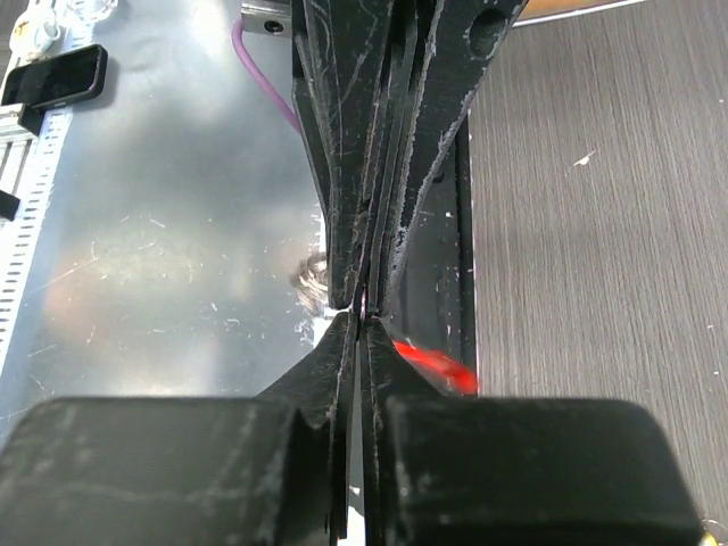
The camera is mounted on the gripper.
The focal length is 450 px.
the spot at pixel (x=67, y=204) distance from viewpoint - 19.7 in
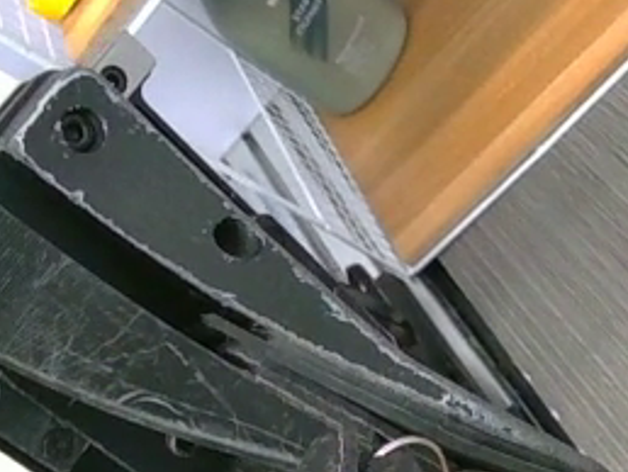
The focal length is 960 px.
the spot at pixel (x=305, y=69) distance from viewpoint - 24.4 in
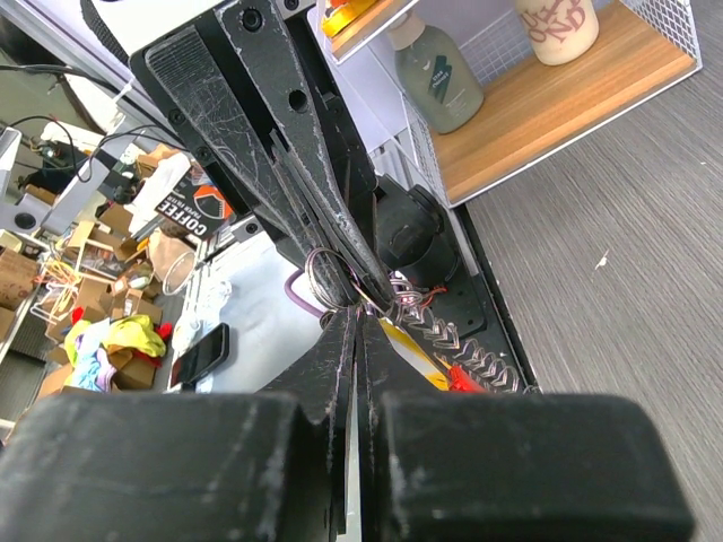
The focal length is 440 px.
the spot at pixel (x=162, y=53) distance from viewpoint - 6.1 in
